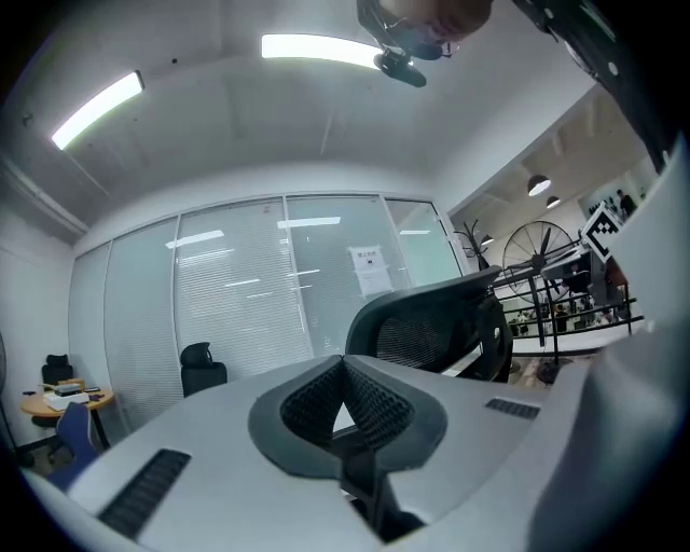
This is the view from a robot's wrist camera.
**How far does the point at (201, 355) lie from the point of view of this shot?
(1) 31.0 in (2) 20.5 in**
(1) 31.0 in

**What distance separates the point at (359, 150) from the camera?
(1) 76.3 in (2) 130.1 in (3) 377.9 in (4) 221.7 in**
(1) 76.3 in

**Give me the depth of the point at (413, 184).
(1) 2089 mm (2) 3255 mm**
(1) 2089 mm

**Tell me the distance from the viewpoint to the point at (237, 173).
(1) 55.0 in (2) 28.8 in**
(1) 55.0 in

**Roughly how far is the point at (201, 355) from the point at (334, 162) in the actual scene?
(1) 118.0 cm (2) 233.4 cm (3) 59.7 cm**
(2) 233.4 cm

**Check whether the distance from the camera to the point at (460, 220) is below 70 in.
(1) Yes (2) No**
(2) No

